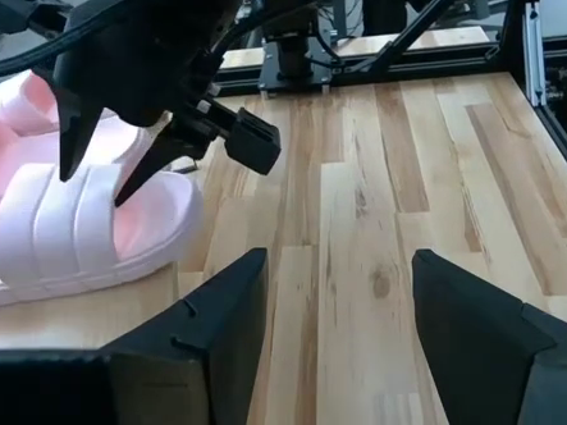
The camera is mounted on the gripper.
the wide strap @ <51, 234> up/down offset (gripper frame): Down 5.6cm
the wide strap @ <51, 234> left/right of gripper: Left
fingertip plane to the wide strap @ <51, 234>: 14.1cm
